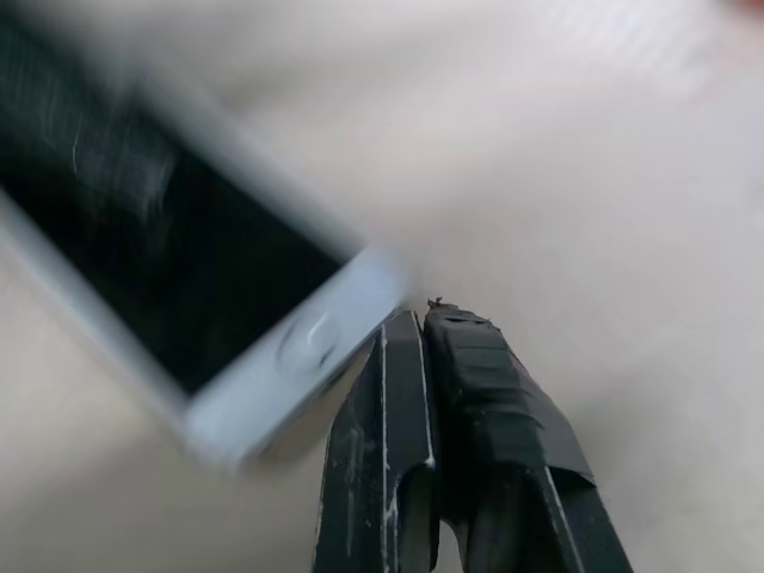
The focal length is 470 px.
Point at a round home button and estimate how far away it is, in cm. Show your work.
Position in the image: (312, 339)
Edge pixels: (293, 371), (328, 313)
Apparent span = √((328 − 293)² + (371 − 313)²) = 68 px
Physical span ≈ 1.5 cm
Depth = focal length × physical span / apparent span = 470 × 1.5 / 68 = 10.4 cm
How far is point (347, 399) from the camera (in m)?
0.07
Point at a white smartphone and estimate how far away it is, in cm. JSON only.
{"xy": [277, 321], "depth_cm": 10.6}
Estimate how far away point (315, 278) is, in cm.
11.2
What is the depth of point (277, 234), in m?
0.12
